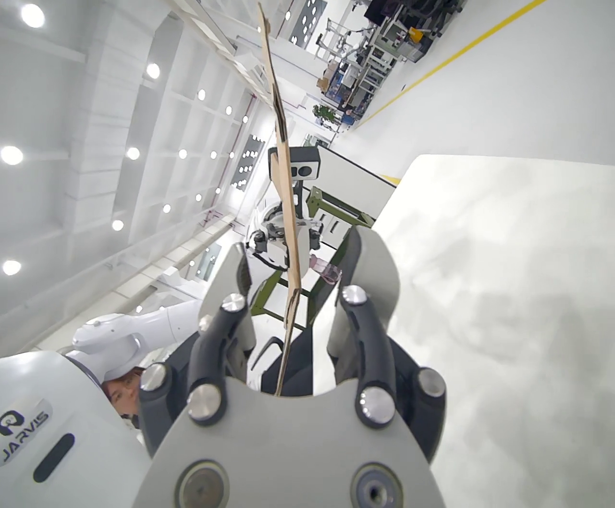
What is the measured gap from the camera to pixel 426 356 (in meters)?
0.28

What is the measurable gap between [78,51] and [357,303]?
4.88 m

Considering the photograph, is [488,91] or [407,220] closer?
[407,220]

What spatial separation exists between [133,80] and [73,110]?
3.488 ft

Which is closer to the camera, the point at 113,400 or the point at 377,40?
the point at 113,400

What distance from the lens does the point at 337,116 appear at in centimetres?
510.3

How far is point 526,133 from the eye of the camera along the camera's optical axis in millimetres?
1008

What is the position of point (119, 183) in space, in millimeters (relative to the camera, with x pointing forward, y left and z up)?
(4175, 3529, 1028)

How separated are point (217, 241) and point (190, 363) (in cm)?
671.3

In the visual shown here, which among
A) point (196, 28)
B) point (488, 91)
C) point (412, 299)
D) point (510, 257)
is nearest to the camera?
point (510, 257)

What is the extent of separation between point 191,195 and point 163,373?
6643 millimetres

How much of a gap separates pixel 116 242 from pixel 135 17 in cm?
384.9

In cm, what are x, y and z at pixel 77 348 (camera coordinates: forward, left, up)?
(42.9, 47.4, -23.3)

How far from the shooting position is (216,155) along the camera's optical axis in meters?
6.05

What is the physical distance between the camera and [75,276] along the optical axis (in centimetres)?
374.1

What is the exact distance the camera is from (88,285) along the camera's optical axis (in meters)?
4.01

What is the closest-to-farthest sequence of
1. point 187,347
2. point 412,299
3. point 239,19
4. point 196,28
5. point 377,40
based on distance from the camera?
point 187,347 < point 412,299 < point 377,40 < point 196,28 < point 239,19

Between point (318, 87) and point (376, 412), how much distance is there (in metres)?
5.62

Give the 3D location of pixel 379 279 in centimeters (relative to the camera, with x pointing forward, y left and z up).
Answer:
(9.0, -2.9, -1.6)

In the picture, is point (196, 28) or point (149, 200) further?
point (149, 200)

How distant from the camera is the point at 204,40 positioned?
414.2cm

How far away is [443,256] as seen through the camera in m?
0.34

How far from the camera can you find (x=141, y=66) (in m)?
3.54
